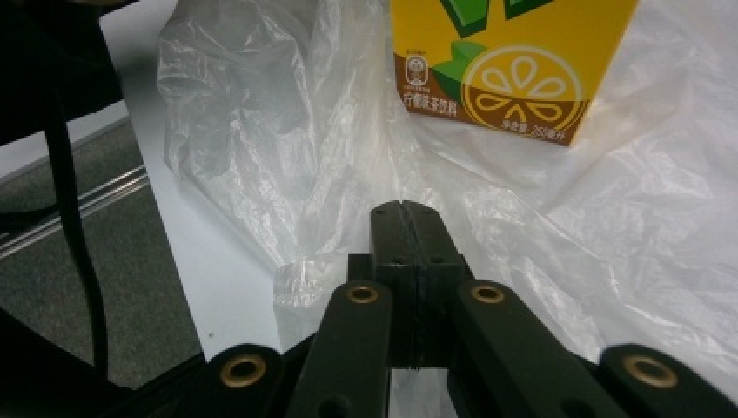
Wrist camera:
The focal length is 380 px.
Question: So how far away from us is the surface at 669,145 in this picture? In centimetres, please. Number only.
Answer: 12.0

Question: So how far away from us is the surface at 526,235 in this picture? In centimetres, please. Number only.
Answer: 11.0

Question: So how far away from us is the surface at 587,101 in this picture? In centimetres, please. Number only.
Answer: 11.1

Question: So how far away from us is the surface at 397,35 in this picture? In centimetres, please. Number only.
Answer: 12.2

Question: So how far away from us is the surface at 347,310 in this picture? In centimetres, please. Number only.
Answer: 6.7

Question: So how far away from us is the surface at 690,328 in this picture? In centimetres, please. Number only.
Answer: 9.2

